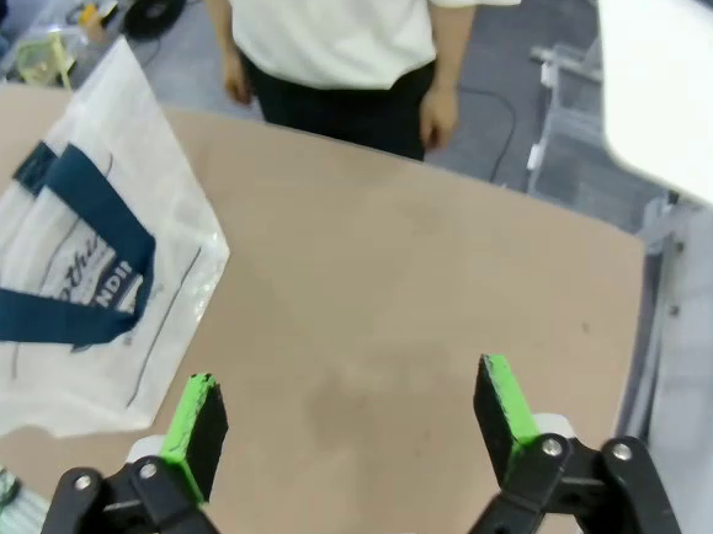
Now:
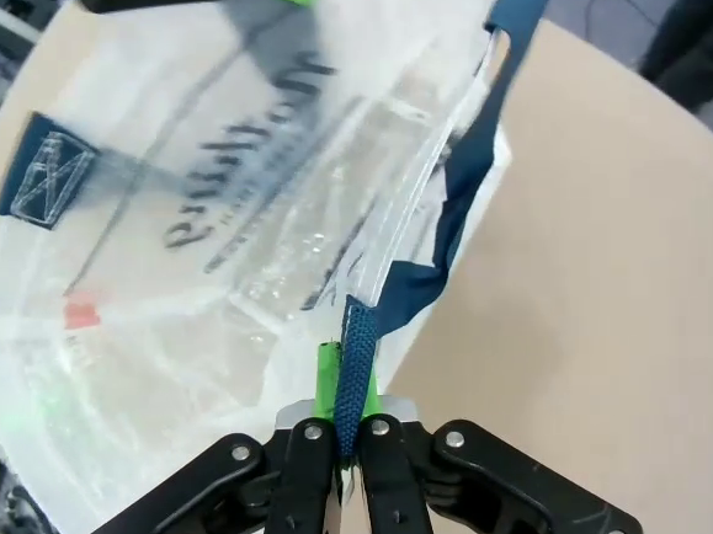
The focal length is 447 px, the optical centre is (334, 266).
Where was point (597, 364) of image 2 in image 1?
[322, 336]
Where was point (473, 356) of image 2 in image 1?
[225, 351]
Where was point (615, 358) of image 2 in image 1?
[335, 328]
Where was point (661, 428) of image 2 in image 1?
[399, 373]
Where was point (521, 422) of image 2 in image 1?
[274, 392]
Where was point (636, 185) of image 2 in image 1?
[327, 202]
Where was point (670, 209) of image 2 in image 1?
[360, 210]
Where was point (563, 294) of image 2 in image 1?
[281, 292]
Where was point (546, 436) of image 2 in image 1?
[296, 398]
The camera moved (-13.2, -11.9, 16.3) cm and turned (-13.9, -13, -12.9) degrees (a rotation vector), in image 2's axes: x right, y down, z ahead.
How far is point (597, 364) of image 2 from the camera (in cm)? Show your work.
In image 1: (322, 336)
Lens distortion: too large to triangulate
Depth by eye ≈ 33.3 cm
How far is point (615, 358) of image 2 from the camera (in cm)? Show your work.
In image 1: (335, 328)
Lens distortion: too large to triangulate
Depth by eye ≈ 32.9 cm
